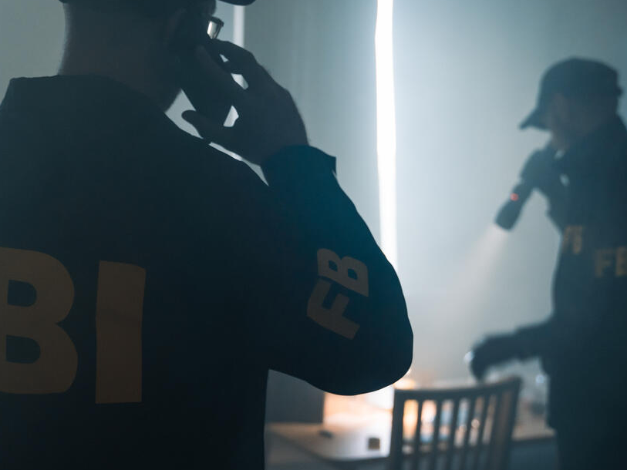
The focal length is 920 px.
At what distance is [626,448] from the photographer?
2212 mm

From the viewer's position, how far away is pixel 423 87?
397 cm

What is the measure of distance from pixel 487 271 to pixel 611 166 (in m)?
1.91

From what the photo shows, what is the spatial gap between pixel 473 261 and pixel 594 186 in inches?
71.4

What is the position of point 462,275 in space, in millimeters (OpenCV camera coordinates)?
(660, 179, 4075)

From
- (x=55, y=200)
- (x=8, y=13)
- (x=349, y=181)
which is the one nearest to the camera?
(x=55, y=200)

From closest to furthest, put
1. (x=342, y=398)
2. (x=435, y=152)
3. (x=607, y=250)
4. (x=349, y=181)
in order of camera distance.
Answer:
(x=607, y=250) → (x=342, y=398) → (x=349, y=181) → (x=435, y=152)

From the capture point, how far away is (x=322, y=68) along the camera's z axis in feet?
11.2

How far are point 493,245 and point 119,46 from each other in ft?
11.1

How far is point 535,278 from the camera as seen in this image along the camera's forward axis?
13.9 ft

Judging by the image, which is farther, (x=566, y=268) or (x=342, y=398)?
(x=342, y=398)

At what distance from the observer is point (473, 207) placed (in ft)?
13.4

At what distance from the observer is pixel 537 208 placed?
426 cm

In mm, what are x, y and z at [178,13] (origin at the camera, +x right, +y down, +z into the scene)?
(-140, -229, 941)

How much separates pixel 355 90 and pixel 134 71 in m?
2.63

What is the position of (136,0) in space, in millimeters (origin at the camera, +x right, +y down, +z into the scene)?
(-180, -238, 923)

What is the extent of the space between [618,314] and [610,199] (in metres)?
0.28

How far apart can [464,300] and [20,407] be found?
3393 mm

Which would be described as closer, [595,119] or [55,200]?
[55,200]

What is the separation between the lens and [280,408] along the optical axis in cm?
259

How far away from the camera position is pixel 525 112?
4181 millimetres

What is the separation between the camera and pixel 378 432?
2.50 metres
